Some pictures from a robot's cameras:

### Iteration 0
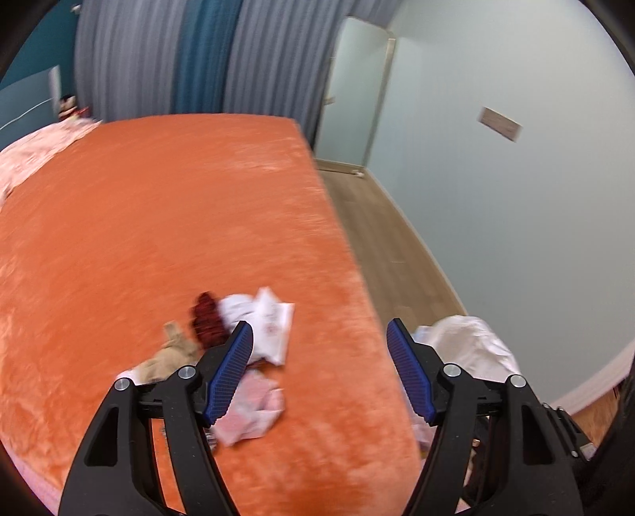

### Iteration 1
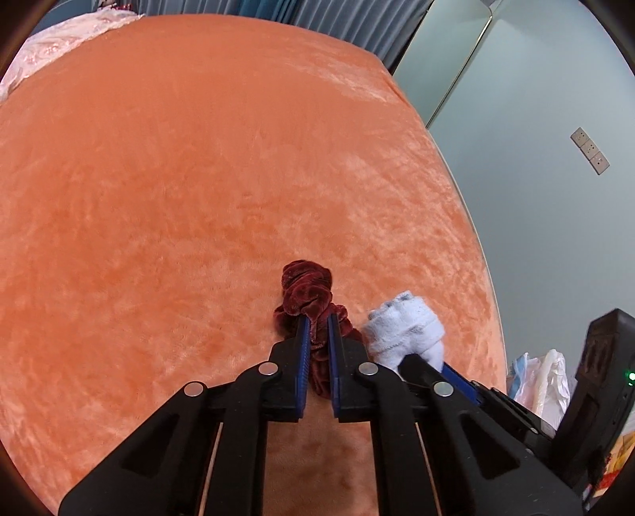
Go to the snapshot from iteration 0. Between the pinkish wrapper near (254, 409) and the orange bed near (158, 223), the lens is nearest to the pinkish wrapper.
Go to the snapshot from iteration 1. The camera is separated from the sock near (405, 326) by 16 cm.
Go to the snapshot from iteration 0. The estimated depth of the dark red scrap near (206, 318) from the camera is 30 cm.
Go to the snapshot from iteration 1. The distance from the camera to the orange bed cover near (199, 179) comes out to 20 cm.
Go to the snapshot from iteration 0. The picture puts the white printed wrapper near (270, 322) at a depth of 33 cm.
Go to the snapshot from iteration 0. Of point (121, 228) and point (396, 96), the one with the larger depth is point (396, 96).
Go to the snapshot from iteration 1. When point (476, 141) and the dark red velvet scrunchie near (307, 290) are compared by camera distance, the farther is point (476, 141).
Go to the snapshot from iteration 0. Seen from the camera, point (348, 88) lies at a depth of 168 cm.
